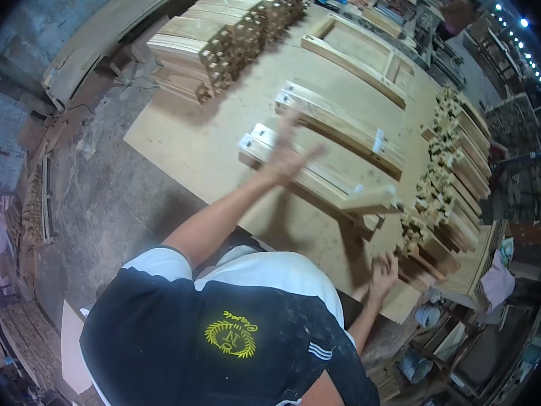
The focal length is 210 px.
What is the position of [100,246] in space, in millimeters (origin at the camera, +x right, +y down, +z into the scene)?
(-1465, 374, 1323)

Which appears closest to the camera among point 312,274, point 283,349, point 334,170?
point 283,349

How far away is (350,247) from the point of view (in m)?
0.585

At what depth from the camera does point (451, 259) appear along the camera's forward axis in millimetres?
454

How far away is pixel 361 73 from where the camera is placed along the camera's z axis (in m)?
0.615

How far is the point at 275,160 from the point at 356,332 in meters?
0.457

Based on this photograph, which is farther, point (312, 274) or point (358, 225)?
point (358, 225)

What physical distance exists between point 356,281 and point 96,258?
1.965m

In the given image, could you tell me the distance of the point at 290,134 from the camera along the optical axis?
38.4 centimetres

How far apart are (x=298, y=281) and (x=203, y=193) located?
38.2 centimetres

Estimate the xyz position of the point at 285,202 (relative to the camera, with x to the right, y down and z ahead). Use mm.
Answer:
(41, -2, 589)

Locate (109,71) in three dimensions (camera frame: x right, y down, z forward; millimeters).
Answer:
(-1684, -1404, 1353)

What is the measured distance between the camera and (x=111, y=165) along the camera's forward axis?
4.414ft

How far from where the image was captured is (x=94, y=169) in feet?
4.367

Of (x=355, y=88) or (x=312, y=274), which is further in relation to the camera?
(x=355, y=88)

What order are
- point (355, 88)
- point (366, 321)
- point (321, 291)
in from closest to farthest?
point (321, 291) < point (366, 321) < point (355, 88)

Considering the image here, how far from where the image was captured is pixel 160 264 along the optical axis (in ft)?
0.771

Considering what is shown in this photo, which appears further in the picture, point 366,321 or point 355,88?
point 355,88

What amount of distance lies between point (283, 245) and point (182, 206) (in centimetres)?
101.6

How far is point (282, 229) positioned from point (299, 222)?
5.5 cm

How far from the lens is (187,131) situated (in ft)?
1.962

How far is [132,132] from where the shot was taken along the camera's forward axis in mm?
585

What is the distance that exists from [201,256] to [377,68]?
3.021 feet
